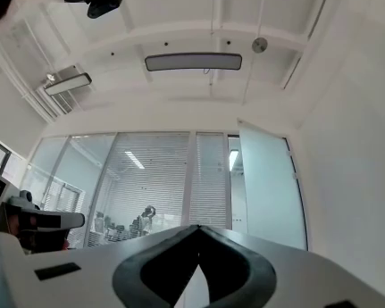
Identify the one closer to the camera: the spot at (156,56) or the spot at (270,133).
spot at (156,56)
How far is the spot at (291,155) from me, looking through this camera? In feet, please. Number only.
5.1
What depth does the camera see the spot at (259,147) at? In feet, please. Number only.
4.6
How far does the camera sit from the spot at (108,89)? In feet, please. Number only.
9.0
